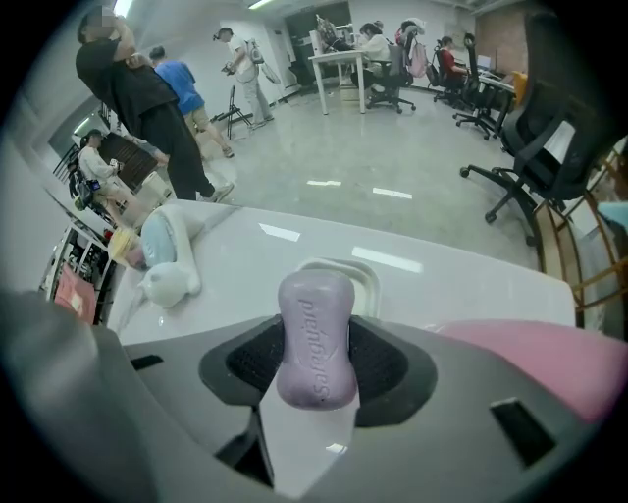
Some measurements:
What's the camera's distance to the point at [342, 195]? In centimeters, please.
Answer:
76.0cm
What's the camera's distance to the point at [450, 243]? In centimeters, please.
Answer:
47.6cm
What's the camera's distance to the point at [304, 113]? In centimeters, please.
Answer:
207.8cm
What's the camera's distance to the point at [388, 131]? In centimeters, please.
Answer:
104.6cm
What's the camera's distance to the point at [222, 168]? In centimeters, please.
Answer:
168.0cm
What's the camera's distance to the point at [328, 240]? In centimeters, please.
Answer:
13.5cm
